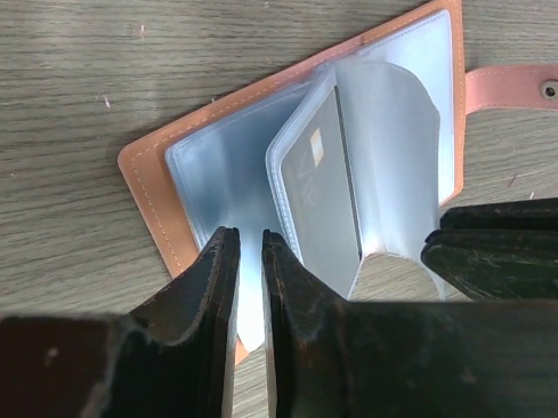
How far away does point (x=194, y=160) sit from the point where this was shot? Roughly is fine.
About 141 mm

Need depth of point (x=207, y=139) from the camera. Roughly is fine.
About 141 mm

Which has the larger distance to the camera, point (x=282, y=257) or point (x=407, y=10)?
Point (x=407, y=10)

